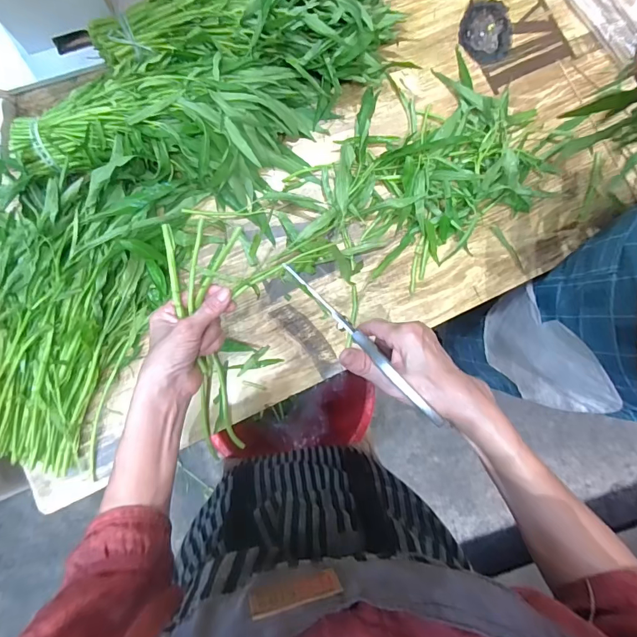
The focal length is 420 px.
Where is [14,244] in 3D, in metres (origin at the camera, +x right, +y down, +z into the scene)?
(-0.364, -0.090, 0.472)

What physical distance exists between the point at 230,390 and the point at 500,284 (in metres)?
0.39

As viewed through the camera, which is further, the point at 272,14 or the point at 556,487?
the point at 272,14

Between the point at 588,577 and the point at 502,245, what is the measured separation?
1.250 ft

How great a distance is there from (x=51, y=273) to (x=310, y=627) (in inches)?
17.65

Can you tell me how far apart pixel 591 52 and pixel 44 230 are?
777 millimetres

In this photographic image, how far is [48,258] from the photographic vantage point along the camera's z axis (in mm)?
472

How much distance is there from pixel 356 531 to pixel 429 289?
0.30 m

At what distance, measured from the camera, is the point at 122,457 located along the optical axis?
357mm

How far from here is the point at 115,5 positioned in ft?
1.70

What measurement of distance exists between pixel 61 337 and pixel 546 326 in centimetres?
60.5

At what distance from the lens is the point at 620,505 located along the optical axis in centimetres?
124.4

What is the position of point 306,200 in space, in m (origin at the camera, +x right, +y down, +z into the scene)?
(-0.018, -0.160, 0.540)

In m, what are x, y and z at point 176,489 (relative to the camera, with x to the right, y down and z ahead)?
(-0.402, 0.468, 1.202)

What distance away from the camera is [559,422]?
1267 millimetres

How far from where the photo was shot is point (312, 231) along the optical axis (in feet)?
1.75

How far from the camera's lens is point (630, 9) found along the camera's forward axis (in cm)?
56.0

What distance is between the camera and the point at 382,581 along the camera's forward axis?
255 mm

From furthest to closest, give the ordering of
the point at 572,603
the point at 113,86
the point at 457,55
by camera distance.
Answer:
the point at 457,55 → the point at 113,86 → the point at 572,603

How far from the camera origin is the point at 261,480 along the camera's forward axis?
0.63 metres

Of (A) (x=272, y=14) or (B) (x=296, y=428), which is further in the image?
(B) (x=296, y=428)

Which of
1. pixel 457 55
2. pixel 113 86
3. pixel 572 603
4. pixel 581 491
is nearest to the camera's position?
pixel 572 603

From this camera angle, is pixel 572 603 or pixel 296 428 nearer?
pixel 572 603
